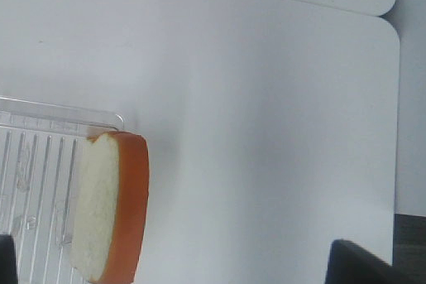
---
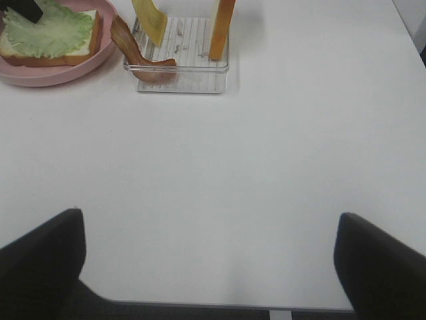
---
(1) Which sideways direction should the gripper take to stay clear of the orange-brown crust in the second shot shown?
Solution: right
